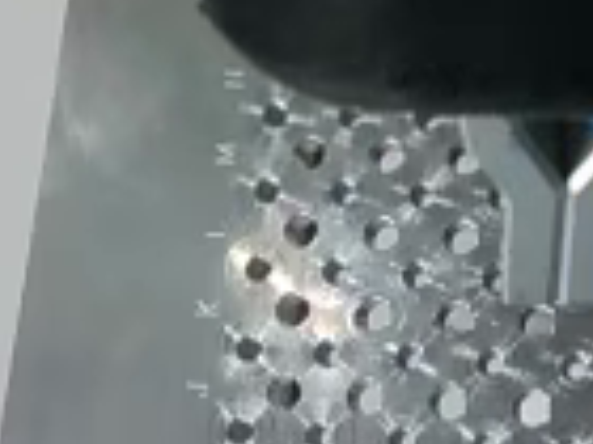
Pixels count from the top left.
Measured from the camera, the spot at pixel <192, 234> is 33cm away.
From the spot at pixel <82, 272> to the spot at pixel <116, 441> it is 4cm.
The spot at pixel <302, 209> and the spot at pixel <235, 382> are 5cm apart.
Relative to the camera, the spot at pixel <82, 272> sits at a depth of 34cm.
